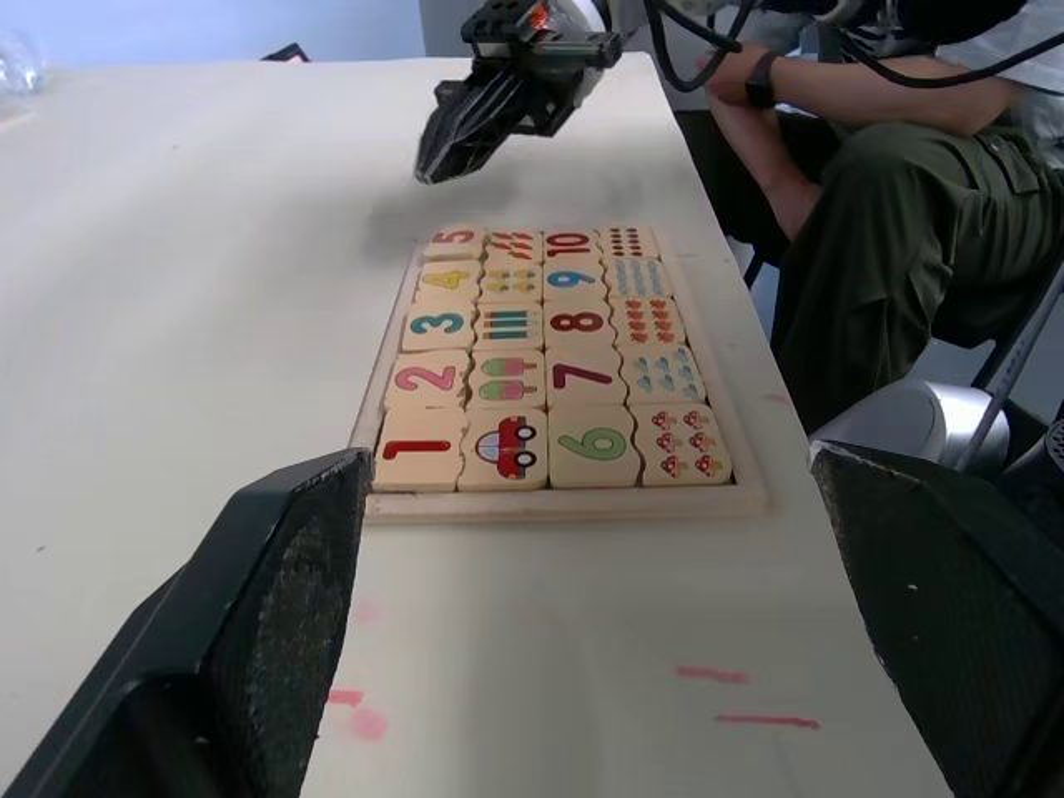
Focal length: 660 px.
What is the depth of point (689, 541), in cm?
19.1
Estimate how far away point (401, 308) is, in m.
0.29
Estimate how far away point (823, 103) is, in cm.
85.6
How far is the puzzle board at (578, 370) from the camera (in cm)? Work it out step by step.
Actual size ≈ 13.4 cm
Edges: (373, 375), (717, 368)
Apparent size = √((717 − 373)² + (375 − 368)²) = 344 px
Depth = focal length × actual size ÷ apparent size = 660 × 13.4 ÷ 344 = 25.7 cm
